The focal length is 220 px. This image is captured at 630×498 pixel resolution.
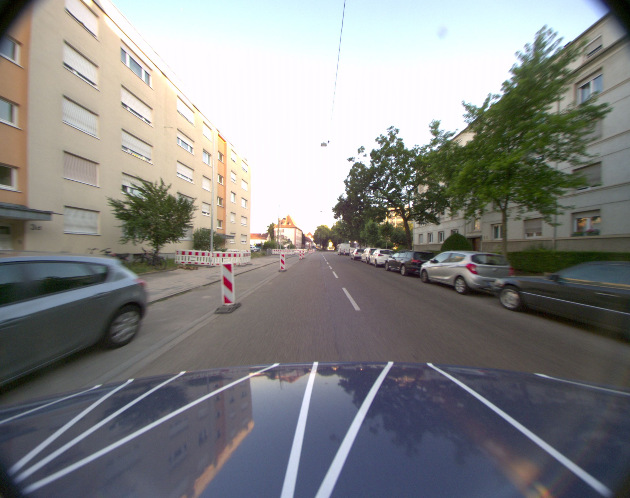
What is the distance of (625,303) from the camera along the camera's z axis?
342cm

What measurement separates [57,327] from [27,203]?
12460 mm

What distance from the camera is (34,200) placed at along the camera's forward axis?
9.97m

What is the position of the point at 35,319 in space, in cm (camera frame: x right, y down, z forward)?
(-305, 74, 240)

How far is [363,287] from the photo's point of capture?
9085mm

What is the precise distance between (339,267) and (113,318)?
1542 cm

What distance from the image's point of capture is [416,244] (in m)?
40.1

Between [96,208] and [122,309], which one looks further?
[96,208]

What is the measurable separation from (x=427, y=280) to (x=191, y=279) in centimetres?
1092

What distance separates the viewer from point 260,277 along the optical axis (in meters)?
12.8

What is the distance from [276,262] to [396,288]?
16.6m

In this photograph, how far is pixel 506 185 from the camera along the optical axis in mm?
10701

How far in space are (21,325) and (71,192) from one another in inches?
542

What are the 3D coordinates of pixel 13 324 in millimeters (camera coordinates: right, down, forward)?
(-3072, 742, 2242)

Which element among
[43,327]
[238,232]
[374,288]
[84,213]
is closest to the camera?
[43,327]

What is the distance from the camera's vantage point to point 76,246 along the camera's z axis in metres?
11.7

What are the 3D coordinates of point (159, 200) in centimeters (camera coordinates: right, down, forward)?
(-906, -294, 1280)

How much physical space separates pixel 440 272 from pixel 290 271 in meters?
9.87

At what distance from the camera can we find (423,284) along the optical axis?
31.9 ft

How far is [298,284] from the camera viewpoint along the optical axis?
10.1 metres

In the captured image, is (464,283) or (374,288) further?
(374,288)

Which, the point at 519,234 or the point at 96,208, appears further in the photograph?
the point at 519,234

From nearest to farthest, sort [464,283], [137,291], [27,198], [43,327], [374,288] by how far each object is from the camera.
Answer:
[43,327] < [137,291] < [464,283] < [374,288] < [27,198]
